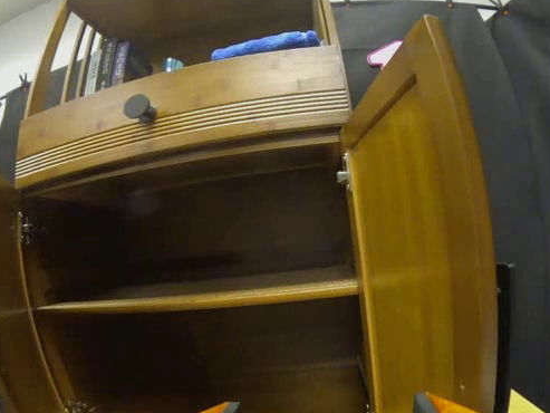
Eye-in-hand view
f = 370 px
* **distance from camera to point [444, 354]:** 8.0 inches
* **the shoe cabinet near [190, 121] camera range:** 19.6 inches
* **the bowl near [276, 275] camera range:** Not in view
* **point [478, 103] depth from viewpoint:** 37.2 inches
